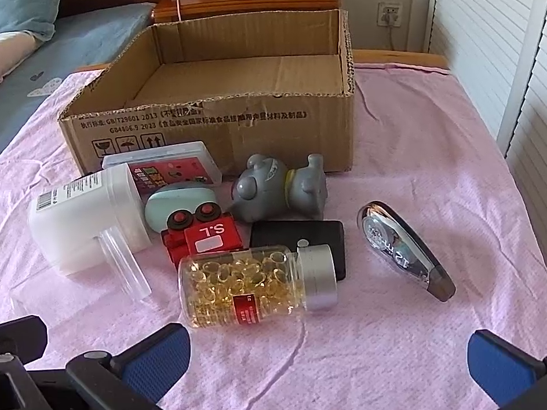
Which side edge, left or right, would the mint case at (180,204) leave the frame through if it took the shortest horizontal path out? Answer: left
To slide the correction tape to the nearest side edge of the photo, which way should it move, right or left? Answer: right
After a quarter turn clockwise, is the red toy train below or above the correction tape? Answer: above
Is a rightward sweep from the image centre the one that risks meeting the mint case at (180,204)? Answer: no
